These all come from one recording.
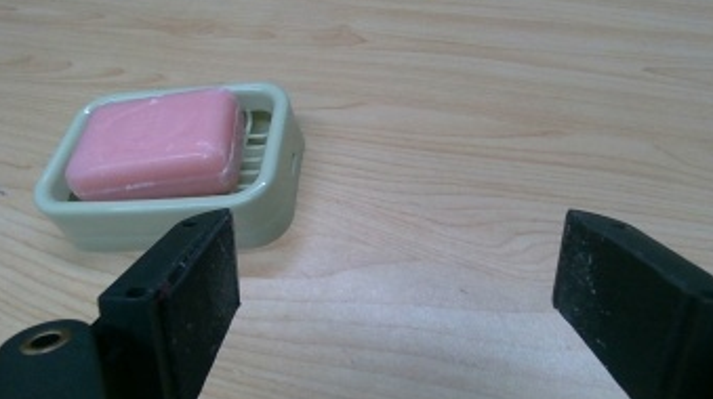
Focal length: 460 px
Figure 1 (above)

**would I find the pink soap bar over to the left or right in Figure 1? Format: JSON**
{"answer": "left"}

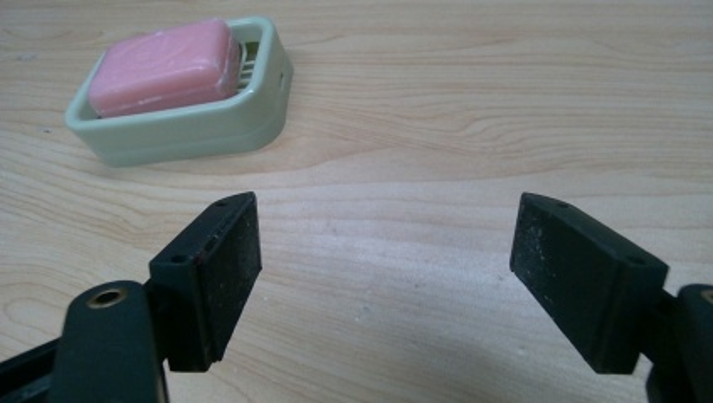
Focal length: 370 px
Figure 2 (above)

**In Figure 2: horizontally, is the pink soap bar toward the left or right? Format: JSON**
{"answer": "left"}

